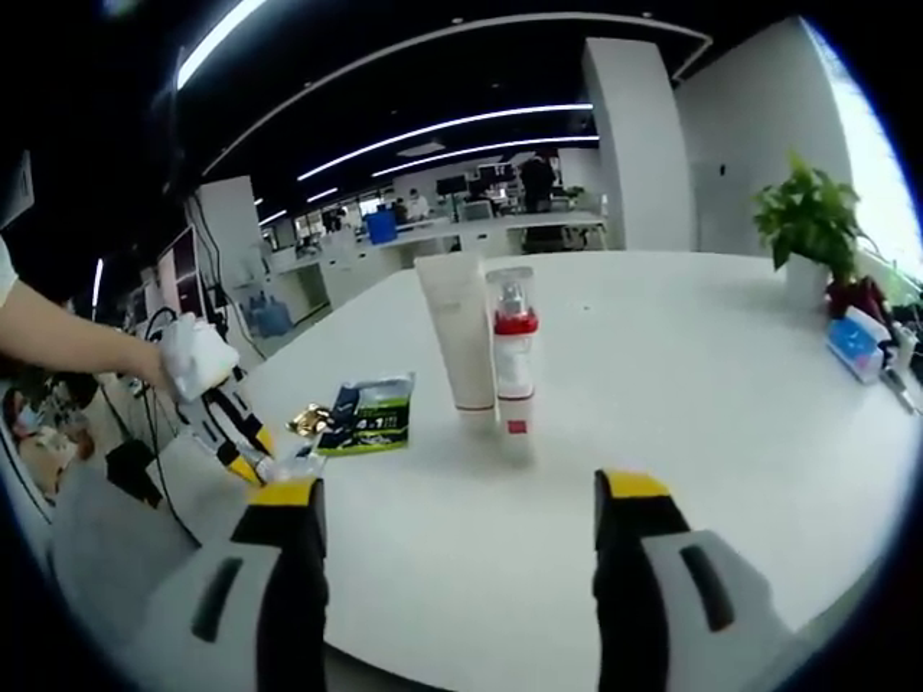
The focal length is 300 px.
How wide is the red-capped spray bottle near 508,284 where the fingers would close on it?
0.030 metres
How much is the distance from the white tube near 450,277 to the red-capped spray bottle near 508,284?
0.049 metres
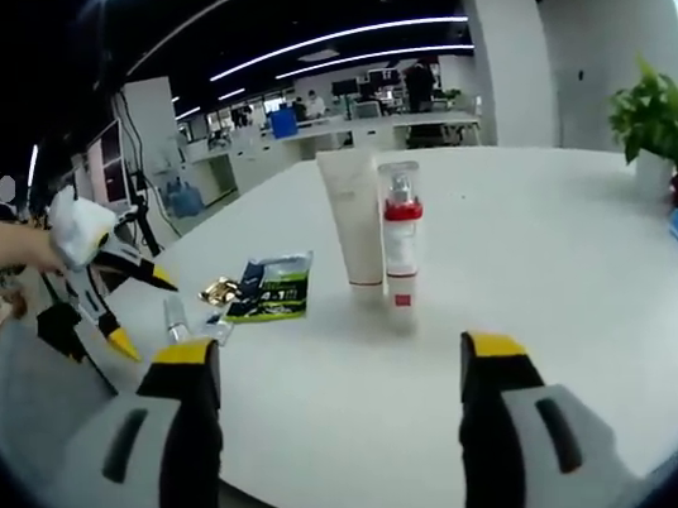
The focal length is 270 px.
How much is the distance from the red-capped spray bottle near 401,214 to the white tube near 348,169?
0.066 metres
